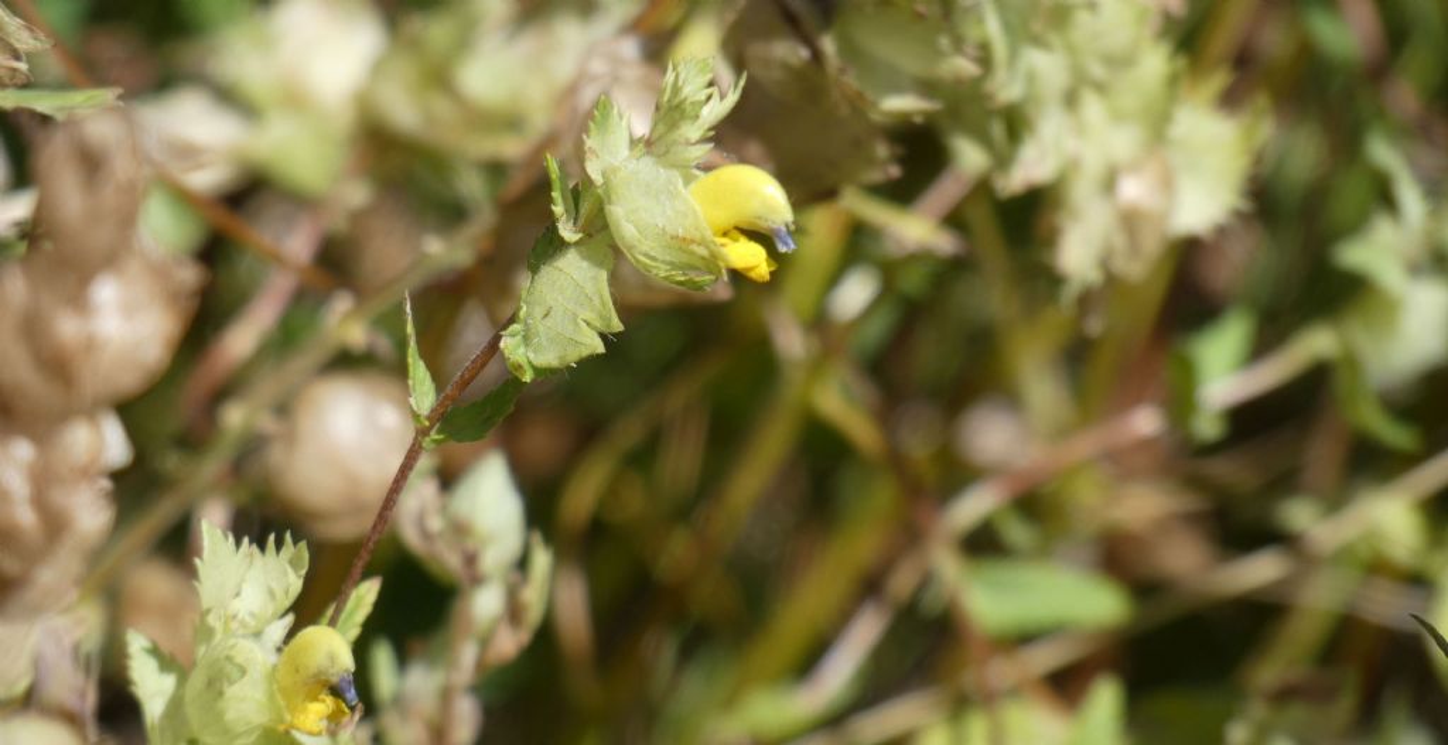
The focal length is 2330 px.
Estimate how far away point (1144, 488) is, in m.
0.384
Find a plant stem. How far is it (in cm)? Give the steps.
Location: (252, 414)
Edge pixels: (81, 587), (467, 246)
Size in the image = √((467 − 81)² + (587 − 246)²) = 515 px
Physical size ≈ 6.9 cm
Depth = focal length × physical size ÷ size in the image = 2330 × 6.9 ÷ 515 = 31.2 cm
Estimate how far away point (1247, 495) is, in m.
0.392
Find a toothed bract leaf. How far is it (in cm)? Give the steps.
Location: (562, 307)
Edge pixels: (529, 380), (593, 236)
Size in the image = √((593 − 529)² + (380 − 236)²) = 158 px
Physical size ≈ 1.5 cm
Depth = focal length × physical size ÷ size in the image = 2330 × 1.5 ÷ 158 = 22.1 cm
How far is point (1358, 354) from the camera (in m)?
0.344
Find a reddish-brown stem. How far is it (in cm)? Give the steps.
Location: (412, 462)
Edge pixels: (327, 622), (509, 315)
Size in the image = √((509 − 327)² + (622 − 315)²) = 357 px
Physical size ≈ 3.4 cm
Depth = focal length × physical size ÷ size in the image = 2330 × 3.4 ÷ 357 = 22.2 cm
